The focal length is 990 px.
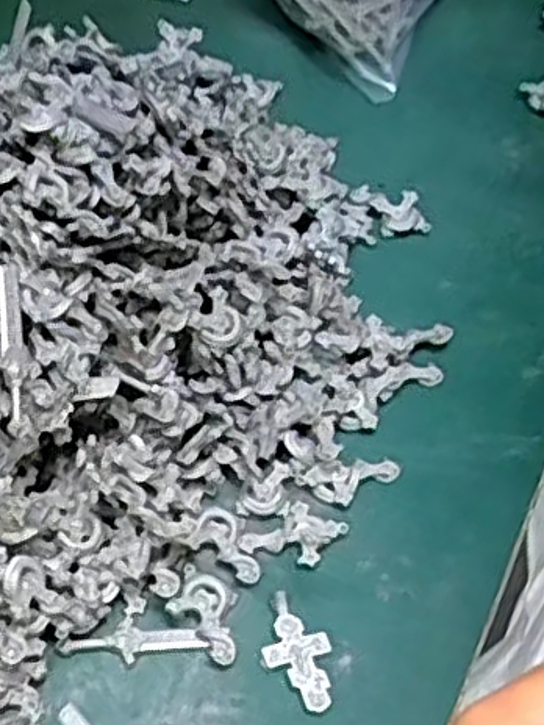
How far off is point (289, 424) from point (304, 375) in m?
0.039

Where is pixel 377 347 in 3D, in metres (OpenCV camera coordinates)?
(0.055, -0.006, 0.536)

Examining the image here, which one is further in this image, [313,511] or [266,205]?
[266,205]

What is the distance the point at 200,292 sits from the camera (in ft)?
1.718

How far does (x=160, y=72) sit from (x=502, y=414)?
0.282 meters

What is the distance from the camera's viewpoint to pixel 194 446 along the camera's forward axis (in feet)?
1.567

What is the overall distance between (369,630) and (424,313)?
211 mm

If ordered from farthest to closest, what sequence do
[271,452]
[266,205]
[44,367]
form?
1. [266,205]
2. [271,452]
3. [44,367]

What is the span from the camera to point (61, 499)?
0.466m

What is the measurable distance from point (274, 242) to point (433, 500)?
0.557 feet

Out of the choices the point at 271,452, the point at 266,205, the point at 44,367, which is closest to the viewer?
the point at 44,367

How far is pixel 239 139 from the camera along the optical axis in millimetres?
602

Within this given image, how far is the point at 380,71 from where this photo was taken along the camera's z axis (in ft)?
2.397

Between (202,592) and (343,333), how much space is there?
0.168 m

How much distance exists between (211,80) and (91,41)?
3.13 inches

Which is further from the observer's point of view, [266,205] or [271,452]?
[266,205]

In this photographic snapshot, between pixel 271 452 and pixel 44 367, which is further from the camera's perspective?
pixel 271 452

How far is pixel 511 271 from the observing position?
0.599m

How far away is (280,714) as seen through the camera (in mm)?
416

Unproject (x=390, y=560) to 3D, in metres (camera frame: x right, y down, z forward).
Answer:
(0.056, 0.095, 0.469)

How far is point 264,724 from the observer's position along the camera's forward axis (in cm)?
41.2

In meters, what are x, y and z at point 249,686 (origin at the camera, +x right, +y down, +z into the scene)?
(-0.010, 0.143, 0.422)

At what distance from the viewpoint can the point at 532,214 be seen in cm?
62.1
